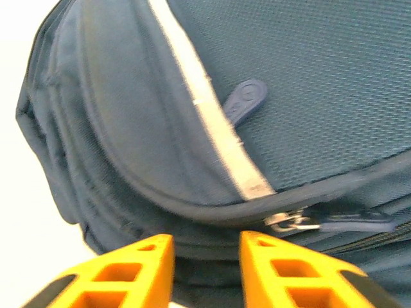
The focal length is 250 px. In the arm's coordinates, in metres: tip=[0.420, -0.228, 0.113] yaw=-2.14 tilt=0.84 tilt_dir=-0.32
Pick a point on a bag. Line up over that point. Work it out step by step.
Bag: pixel (129, 128)
Going straight down, the gripper lands at: (208, 244)
Error right in the image ≈ -0.031 m
Error up in the image ≈ 0.045 m
Image right, in the arm's axes = (cos(yaw), sin(yaw)) = (cos(-2.14), sin(-2.14)) = (-0.539, -0.842)
Image up, in the arm's axes = (-sin(yaw), cos(yaw)) = (0.842, -0.539)
Move = error right * image right + error up * image up = -0.031 * (-0.539, -0.842) + 0.045 * (0.842, -0.539) = (0.055, 0.002) m
New position = tip + move = (0.420, -0.228) + (0.055, 0.002) = (0.475, -0.226) m
Distance to move = sqrt(0.055^2 + 0.002^2) = 0.055 m
Lined up to begin with (within 0.02 m)? 0.055 >= 0.02, so no
